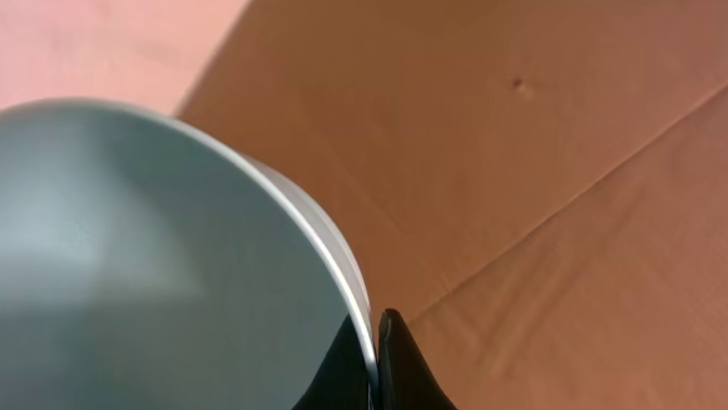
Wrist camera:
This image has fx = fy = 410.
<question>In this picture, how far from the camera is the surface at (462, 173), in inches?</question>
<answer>16.4 inches</answer>
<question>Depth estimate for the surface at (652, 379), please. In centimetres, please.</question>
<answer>39.3 centimetres</answer>
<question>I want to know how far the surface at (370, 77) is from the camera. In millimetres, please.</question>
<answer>431 millimetres</answer>
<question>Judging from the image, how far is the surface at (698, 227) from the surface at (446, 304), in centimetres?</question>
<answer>24.3 centimetres</answer>
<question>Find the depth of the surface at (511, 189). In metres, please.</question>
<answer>0.406 metres</answer>
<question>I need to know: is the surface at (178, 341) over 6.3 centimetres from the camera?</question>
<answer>yes</answer>
